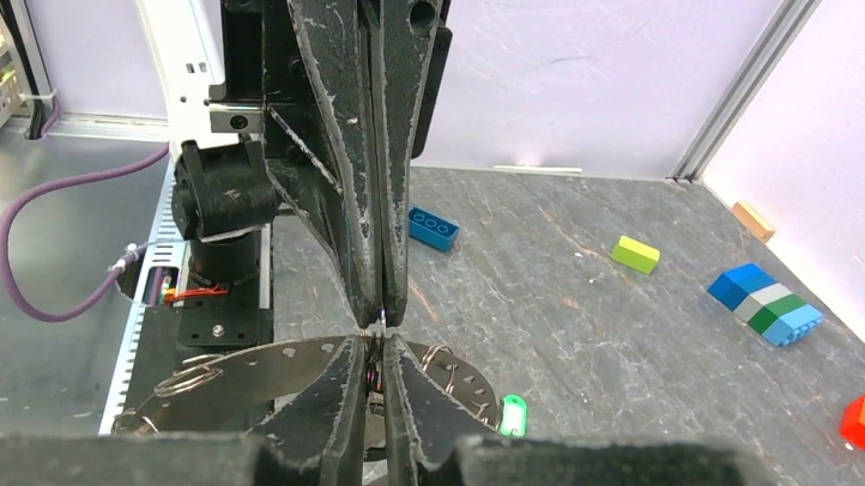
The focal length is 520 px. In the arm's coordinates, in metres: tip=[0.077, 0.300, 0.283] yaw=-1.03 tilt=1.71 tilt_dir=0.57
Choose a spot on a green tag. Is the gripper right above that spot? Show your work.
Green tag: at (514, 406)
Spot straight below the gripper: (374, 343)
Gap right in the picture ≈ 0.166 m
Gap up in the picture ≈ 0.171 m, after correcting for the viewing angle (in raw pixels, the point is below the landing spot)
Picture right, in the arm's axes = (cos(yaw), sin(yaw)) = (cos(-1.03), sin(-1.03)) = (0.515, -0.857)
Picture up, in the arm's axes = (-sin(yaw), cos(yaw)) = (0.857, 0.515)
Move = gap right * picture right + gap up * picture up = 0.166 * (0.515, -0.857) + 0.171 * (0.857, 0.515) = (0.232, -0.054) m
Goal = tip + move = (0.077, 0.300) + (0.232, -0.054) = (0.309, 0.246) m
Distance to move = sqrt(0.232^2 + (-0.054)^2) = 0.238 m
Lined up (within 0.02 m)? 0.238 >= 0.02, so no
